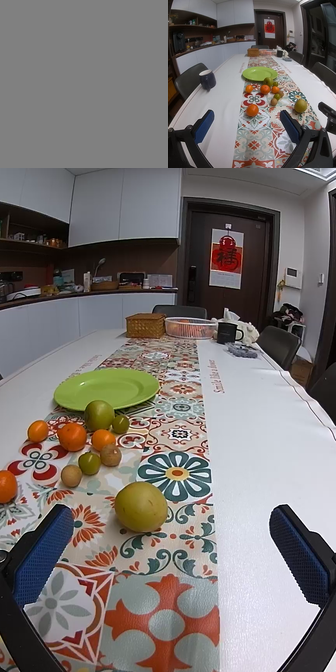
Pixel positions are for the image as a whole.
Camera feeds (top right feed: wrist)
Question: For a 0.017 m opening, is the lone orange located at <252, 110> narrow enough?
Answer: Nope.

